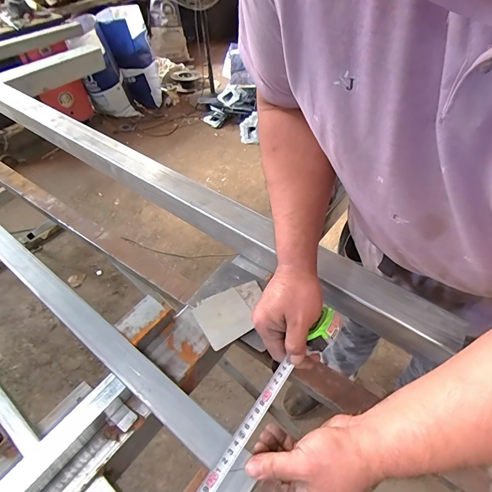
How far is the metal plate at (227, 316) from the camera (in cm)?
51.0
